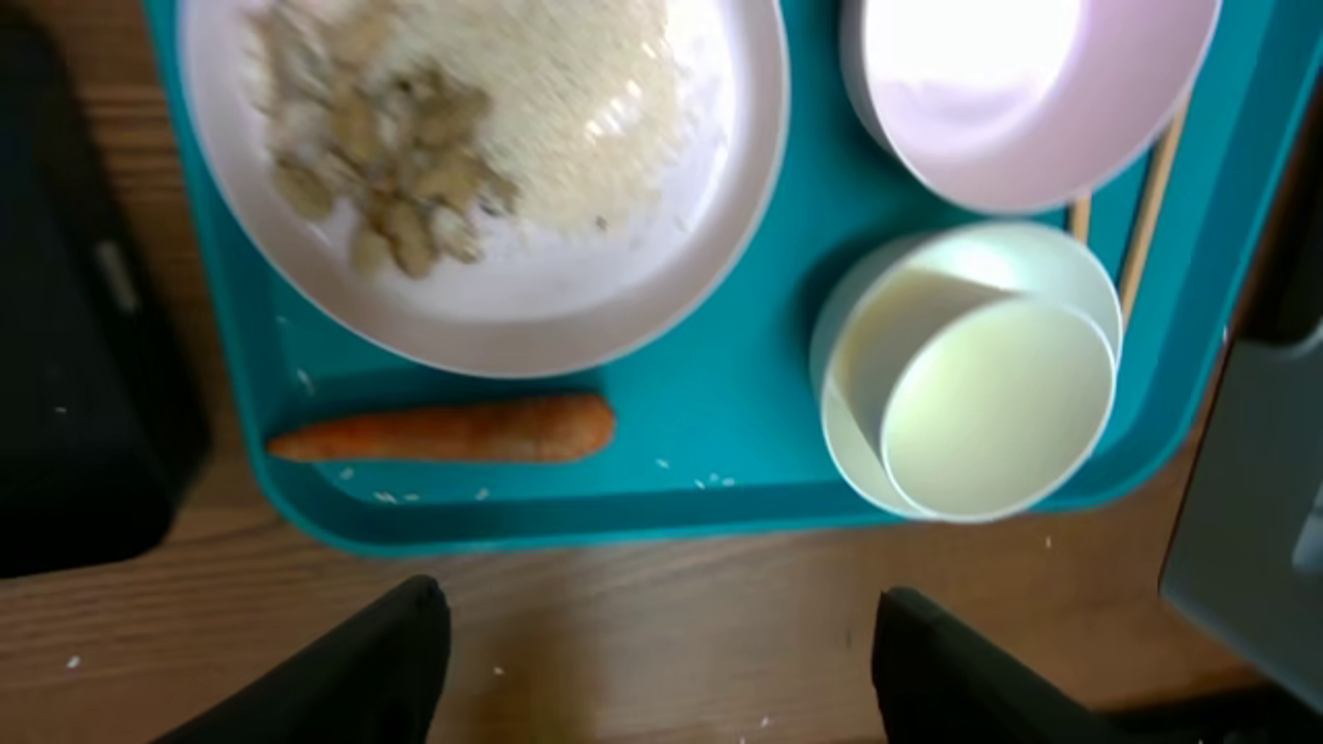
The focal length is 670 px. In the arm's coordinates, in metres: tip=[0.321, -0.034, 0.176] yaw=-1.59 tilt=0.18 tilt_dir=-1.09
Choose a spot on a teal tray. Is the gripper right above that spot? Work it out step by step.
Teal tray: at (710, 395)
Going straight down, the gripper lands at: (589, 297)
Offset right in the image ≈ 0.050 m
Offset up in the image ≈ -0.046 m
Image right, in the arm's axes = (cos(yaw), sin(yaw)) = (cos(-1.59), sin(-1.59)) = (-0.019, -1.000)
Image up, in the arm's axes = (-sin(yaw), cos(yaw)) = (1.000, -0.019)
Move = offset right * image right + offset up * image up = 0.050 * (-0.019, -1.000) + (-0.046) * (1.000, -0.019) = (-0.047, -0.049) m
Goal = tip + move = (0.321, -0.034) + (-0.047, -0.049) = (0.274, -0.083) m
Length of the move = sqrt((-0.047)^2 + (-0.049)^2) = 0.068 m
Lined up (within 0.02 m)? 0.068 >= 0.02, so no
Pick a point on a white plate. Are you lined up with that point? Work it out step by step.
White plate: at (534, 313)
Going straight down, the gripper lands at: (589, 297)
Offset right in the image ≈ -0.021 m
Offset up in the image ≈ -0.005 m
Image right, in the arm's axes = (cos(yaw), sin(yaw)) = (cos(-1.59), sin(-1.59)) = (-0.019, -1.000)
Image up, in the arm's axes = (-sin(yaw), cos(yaw)) = (1.000, -0.019)
Move = offset right * image right + offset up * image up = -0.021 * (-0.019, -1.000) + (-0.005) * (1.000, -0.019) = (-0.005, 0.021) m
Goal = tip + move = (0.321, -0.034) + (-0.005, 0.021) = (0.316, -0.013) m
Length of the move = sqrt((-0.005)^2 + 0.021^2) = 0.022 m
Lined up (within 0.02 m)? 0.022 >= 0.02, so no
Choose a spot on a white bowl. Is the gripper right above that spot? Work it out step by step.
White bowl: at (1018, 259)
Going straight down, the gripper lands at: (589, 297)
Offset right in the image ≈ 0.148 m
Offset up in the image ≈ 0.021 m
Image right, in the arm's axes = (cos(yaw), sin(yaw)) = (cos(-1.59), sin(-1.59)) = (-0.019, -1.000)
Image up, in the arm's axes = (-sin(yaw), cos(yaw)) = (1.000, -0.019)
Move = offset right * image right + offset up * image up = 0.148 * (-0.019, -1.000) + 0.021 * (1.000, -0.019) = (0.018, -0.148) m
Goal = tip + move = (0.321, -0.034) + (0.018, -0.148) = (0.339, -0.182) m
Length of the move = sqrt(0.018^2 + (-0.148)^2) = 0.149 m
Lined up (within 0.02 m)? 0.149 >= 0.02, so no
